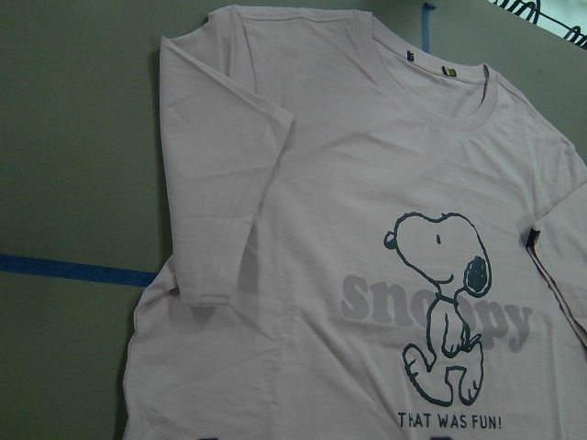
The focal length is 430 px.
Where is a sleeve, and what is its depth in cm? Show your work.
Pixel: (223, 132)
Edges: (164, 160), (280, 151)
Apparent size = √((280 − 164)² + (160 − 151)²) = 116 px
True size ≈ 9.2 cm
Depth = focal length × true size / apparent size = 430 × 9.2 / 116 = 34.1 cm
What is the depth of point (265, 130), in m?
0.35
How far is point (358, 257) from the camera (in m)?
0.35
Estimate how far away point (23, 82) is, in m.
0.28
